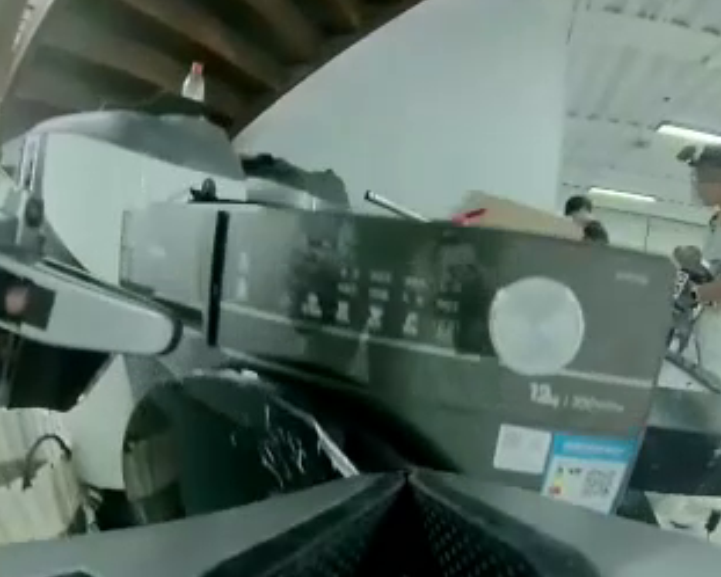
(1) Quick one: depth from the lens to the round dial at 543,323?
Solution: About 21.3cm
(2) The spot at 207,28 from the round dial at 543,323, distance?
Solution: About 178.3cm
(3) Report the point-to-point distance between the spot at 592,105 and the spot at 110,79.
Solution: About 392.3cm
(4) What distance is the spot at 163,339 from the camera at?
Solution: About 18.2cm
